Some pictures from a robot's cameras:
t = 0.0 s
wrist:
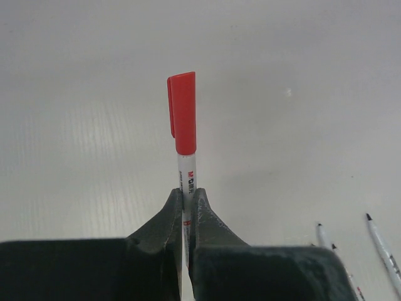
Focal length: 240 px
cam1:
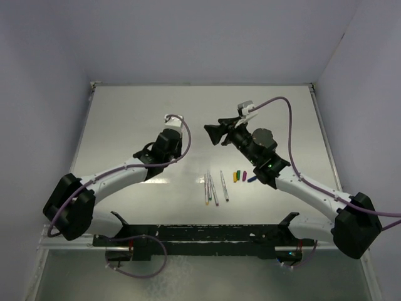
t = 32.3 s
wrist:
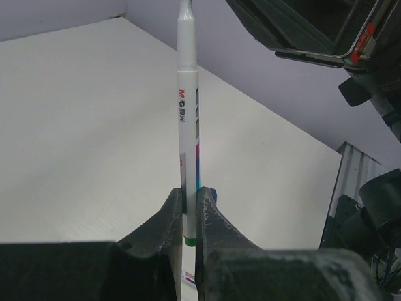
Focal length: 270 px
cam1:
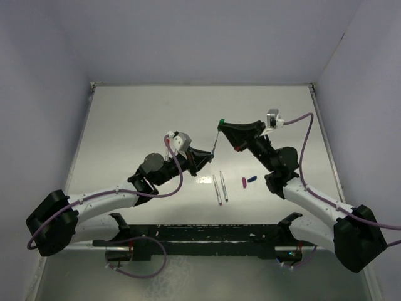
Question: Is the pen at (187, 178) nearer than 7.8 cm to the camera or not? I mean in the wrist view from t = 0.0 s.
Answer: Nope.

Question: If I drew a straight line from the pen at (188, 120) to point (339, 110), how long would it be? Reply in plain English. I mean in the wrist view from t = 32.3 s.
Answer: Somewhere around 61.5 cm.

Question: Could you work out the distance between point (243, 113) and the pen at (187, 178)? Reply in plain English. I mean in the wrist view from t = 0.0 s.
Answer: Close to 15.0 cm.

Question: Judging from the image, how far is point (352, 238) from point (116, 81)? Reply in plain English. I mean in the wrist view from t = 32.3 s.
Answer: About 52.4 cm apart.

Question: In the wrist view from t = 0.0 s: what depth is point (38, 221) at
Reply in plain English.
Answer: Depth: 23.7 cm.

